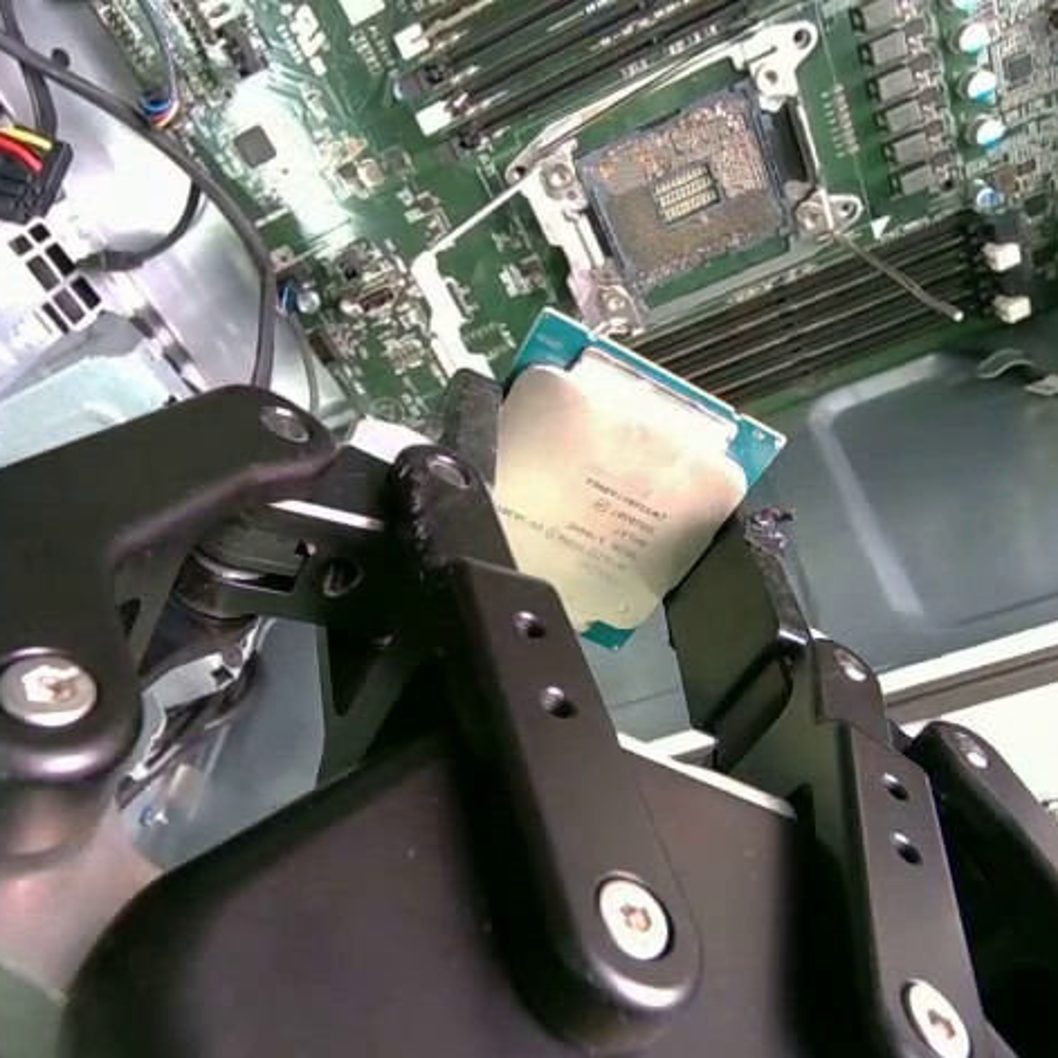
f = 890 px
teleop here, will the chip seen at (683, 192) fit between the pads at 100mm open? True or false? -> True.
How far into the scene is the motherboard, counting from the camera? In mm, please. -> 289mm.
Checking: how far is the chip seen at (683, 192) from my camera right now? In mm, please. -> 290mm.
